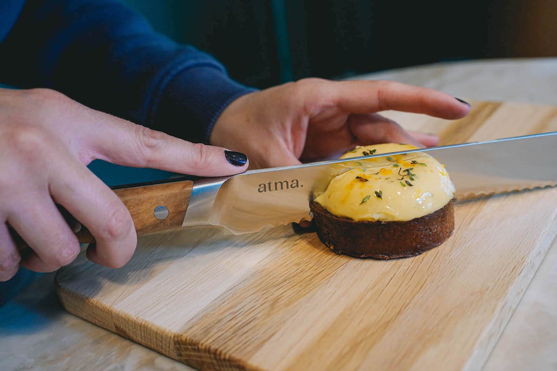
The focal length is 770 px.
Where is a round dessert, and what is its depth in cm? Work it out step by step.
Position in the image: (386, 204)
Edges: (314, 220), (453, 190)
Size in the image = √((453 - 314)² + (220 - 190)²) = 142 px
Real size ≈ 7.7 cm
Depth = focal length × real size / size in the image = 770 × 7.7 / 142 = 41.8 cm
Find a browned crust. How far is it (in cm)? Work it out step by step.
Position in the image: (383, 233)
Edges: (317, 234), (451, 233)
Size in the image = √((451 - 317)² + (234 - 233)²) = 134 px
Real size ≈ 7.2 cm
Depth = focal length × real size / size in the image = 770 × 7.2 / 134 = 41.4 cm
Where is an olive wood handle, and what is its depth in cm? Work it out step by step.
Position in the image: (148, 206)
Edges: (75, 233), (190, 193)
Size in the image = √((190 - 75)² + (233 - 193)²) = 122 px
Real size ≈ 6.4 cm
Depth = focal length × real size / size in the image = 770 × 6.4 / 122 = 40.4 cm
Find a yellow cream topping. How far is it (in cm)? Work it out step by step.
Position in the image: (388, 186)
Edges: (314, 199), (450, 180)
Size in the image = √((450 - 314)² + (199 - 180)²) = 137 px
Real size ≈ 7.4 cm
Depth = focal length × real size / size in the image = 770 × 7.4 / 137 = 41.6 cm
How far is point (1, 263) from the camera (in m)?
0.37
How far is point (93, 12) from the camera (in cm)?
56.5
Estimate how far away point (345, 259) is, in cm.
42.3
